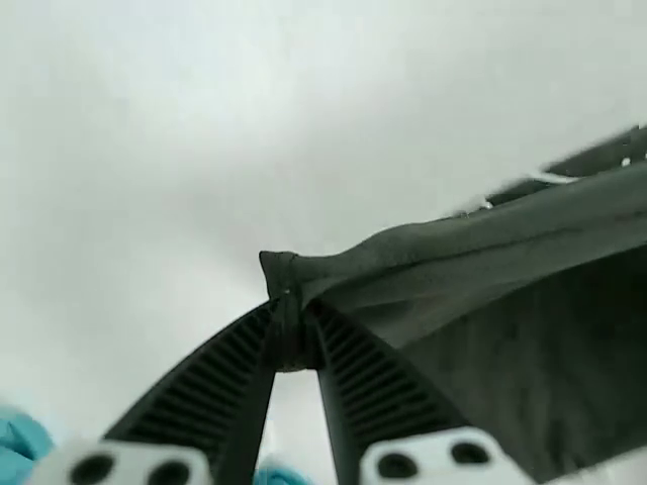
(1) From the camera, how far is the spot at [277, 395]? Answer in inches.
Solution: 11.3 inches from the camera.
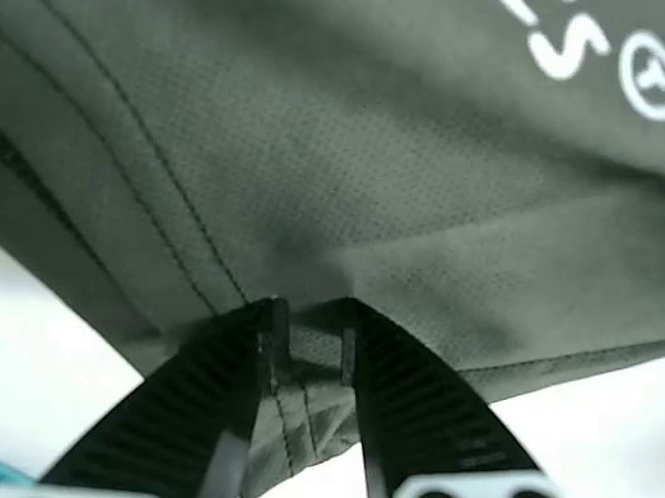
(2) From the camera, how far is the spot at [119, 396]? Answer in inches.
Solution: 5.6 inches from the camera.
